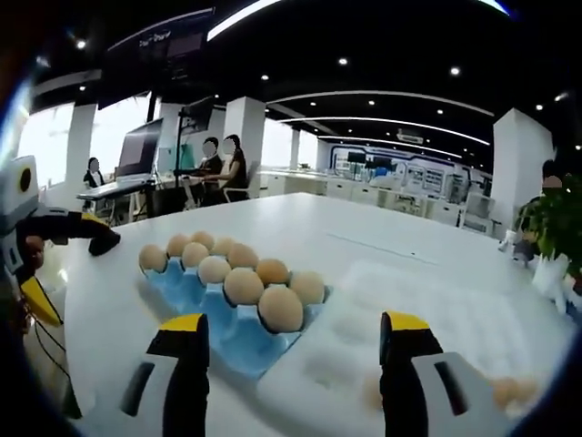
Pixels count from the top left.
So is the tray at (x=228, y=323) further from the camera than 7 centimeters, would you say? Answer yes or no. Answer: yes
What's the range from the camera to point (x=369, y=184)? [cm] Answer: 258.1
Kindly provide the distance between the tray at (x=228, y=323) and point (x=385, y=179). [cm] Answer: 297.3
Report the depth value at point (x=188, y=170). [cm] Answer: 157.6
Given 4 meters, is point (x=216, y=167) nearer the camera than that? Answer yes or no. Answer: yes
